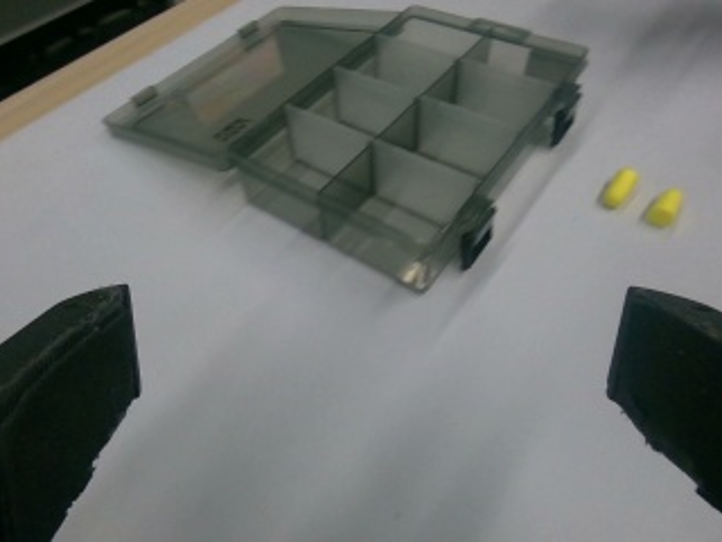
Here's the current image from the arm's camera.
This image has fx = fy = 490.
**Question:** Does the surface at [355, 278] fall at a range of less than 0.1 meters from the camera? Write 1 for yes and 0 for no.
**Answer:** 0

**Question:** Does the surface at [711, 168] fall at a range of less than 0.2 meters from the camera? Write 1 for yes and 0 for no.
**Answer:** 0

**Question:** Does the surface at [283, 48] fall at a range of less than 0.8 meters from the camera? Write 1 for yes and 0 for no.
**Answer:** 1

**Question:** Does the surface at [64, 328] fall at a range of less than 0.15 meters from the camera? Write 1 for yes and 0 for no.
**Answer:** 1

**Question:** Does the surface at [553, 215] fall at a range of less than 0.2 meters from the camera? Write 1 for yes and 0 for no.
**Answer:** 0

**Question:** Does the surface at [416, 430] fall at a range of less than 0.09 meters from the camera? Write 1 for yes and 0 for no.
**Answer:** 0

